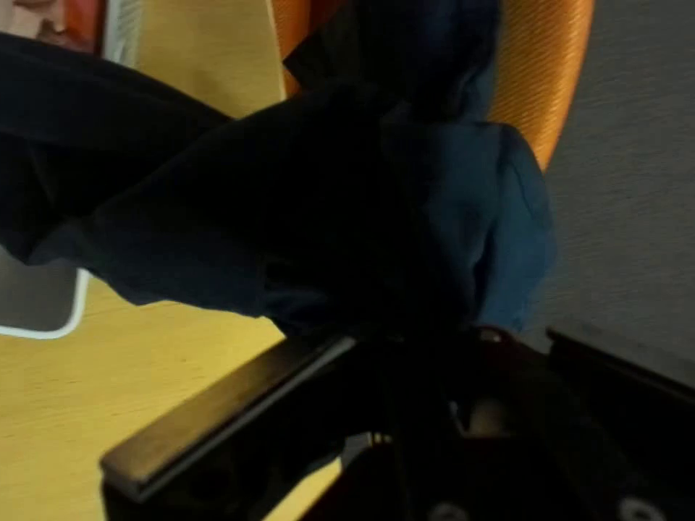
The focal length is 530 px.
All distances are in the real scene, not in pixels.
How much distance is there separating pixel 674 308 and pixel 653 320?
0.070 m

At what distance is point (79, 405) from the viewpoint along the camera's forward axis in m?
0.600

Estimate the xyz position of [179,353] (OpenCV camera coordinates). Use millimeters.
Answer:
(-189, 104, 587)

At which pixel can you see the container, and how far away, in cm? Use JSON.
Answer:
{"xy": [36, 333], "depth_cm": 36.2}

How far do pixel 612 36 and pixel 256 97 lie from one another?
1167 mm

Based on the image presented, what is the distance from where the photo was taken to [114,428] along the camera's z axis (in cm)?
62.1

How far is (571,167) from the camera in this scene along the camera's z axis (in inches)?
57.06

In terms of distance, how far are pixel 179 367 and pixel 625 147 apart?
132.7cm

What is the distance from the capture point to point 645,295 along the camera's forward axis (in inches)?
66.61

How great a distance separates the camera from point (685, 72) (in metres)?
1.371

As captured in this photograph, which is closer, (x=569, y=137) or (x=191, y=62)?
(x=191, y=62)

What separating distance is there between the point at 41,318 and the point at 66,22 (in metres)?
0.207

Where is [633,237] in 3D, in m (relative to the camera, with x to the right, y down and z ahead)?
(0.829, -0.066, 1.584)

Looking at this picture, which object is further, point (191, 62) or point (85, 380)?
point (85, 380)

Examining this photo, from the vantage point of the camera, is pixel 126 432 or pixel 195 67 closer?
pixel 195 67

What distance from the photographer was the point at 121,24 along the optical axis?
11.68 inches

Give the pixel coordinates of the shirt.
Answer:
(310,216)

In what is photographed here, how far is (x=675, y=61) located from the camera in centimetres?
135.5

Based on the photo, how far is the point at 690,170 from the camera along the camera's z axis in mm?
1503
